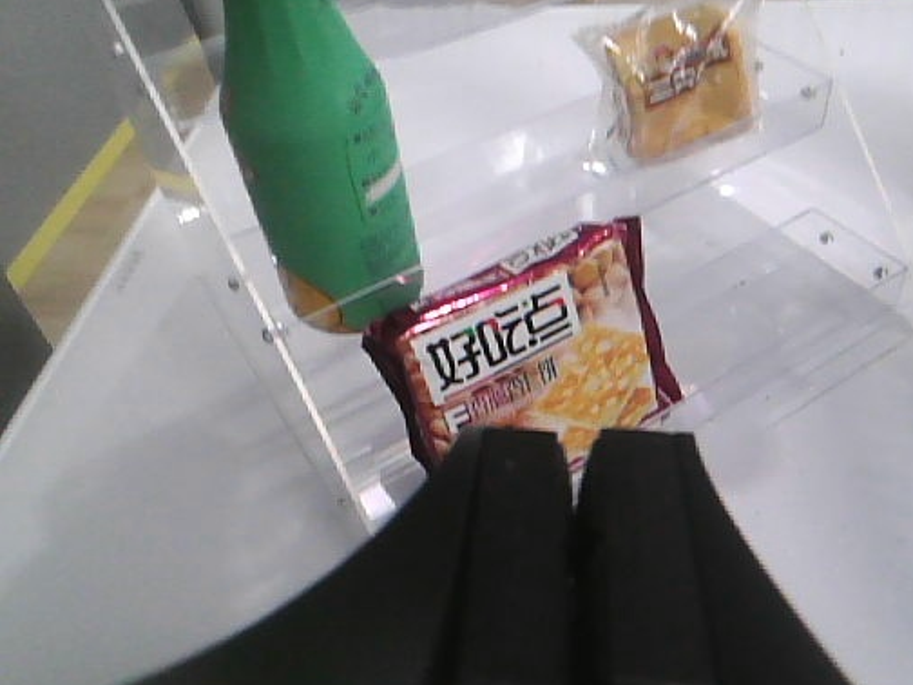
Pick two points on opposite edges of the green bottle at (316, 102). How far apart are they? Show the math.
Actual size: about 6.3 cm
Opposite edges: (224, 125), (383, 86)
Size in the image = sqrt((383 - 224)^2 + (125 - 86)^2) = 164 px
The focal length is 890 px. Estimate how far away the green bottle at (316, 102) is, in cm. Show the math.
Depth = focal length * actual size / size in the image = 890 * 6.3 / 164 = 34.2 cm
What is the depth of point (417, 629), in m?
0.07
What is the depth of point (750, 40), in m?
0.48
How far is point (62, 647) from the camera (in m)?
0.42
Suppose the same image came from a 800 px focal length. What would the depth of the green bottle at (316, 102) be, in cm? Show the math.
Depth = focal length * actual size / size in the image = 800 * 6.3 / 164 = 30.7 cm
